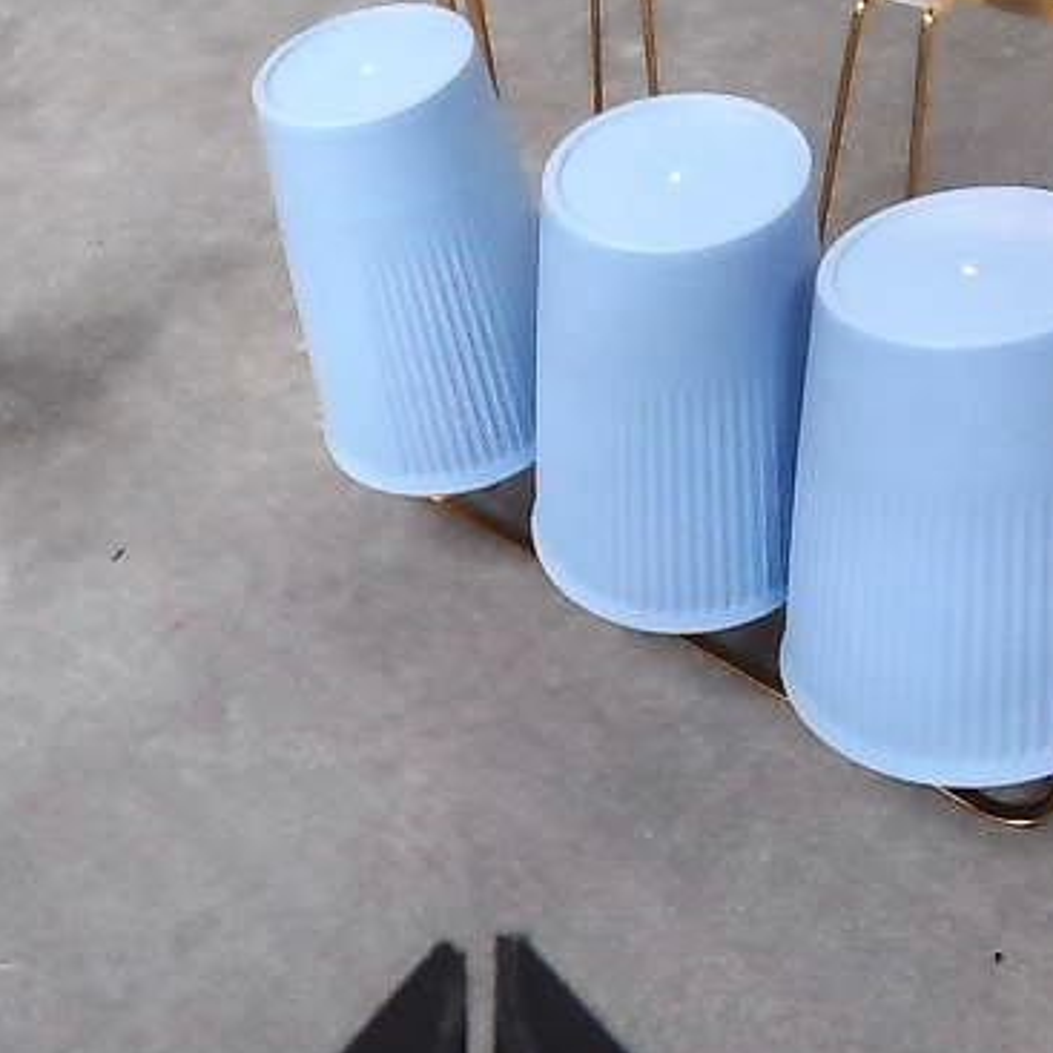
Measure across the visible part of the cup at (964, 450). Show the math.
Physical span ≈ 12.5 cm
Opposite edges: (964, 190), (964, 784)
Span in the image = 784 − 190 = 594 px
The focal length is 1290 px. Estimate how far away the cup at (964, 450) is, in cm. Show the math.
Distance from the camera = focal length × physical span ÷ span in the image = 1290 × 12.5 ÷ 594 = 27.1 cm
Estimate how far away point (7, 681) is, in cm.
42.4
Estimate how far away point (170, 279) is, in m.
0.529
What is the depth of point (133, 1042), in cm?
34.4
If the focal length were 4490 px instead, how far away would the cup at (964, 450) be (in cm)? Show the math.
Distance from the camera = focal length × physical span ÷ span in the image = 4490 × 12.5 ÷ 594 = 94.5 cm
